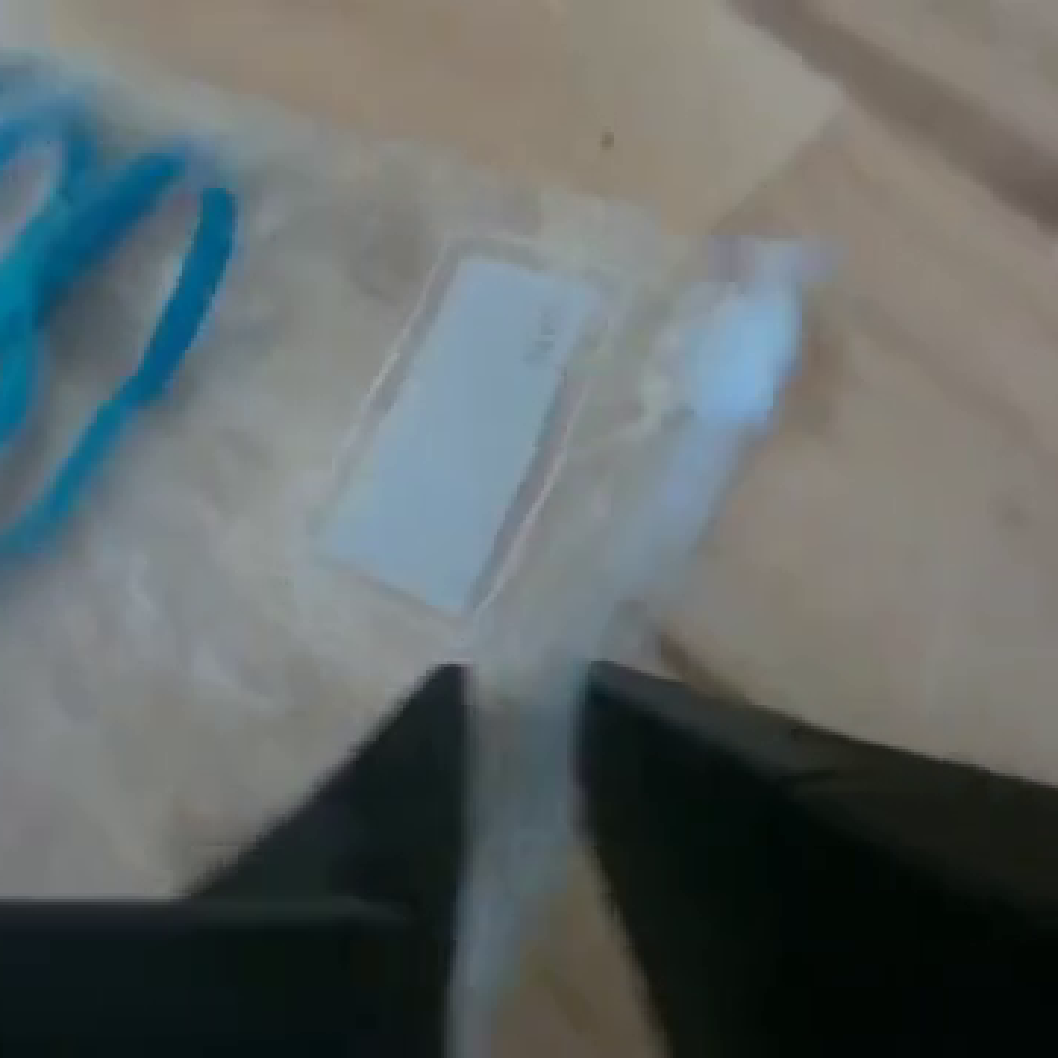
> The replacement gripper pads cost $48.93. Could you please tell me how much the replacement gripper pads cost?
$48.93
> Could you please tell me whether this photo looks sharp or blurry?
Quite blurry
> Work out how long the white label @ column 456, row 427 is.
around 4.7 centimetres
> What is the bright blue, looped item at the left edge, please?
A cord or rope
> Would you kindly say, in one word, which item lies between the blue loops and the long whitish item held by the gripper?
Label
